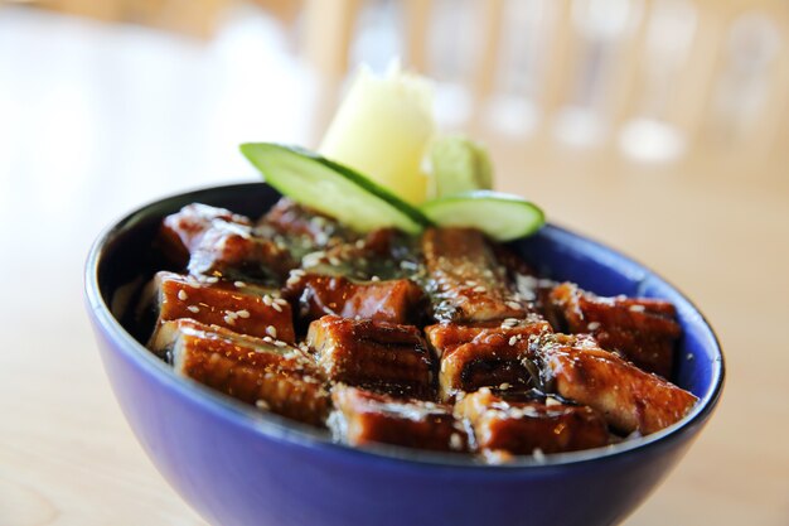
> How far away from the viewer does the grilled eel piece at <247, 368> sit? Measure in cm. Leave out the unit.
28.7
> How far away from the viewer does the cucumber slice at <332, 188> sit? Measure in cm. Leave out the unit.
36.9
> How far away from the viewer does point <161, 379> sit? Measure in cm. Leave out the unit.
26.5
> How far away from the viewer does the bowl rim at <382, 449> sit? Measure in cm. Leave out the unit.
25.7
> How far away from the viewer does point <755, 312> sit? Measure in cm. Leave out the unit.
50.0
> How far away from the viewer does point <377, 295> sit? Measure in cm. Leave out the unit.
33.3
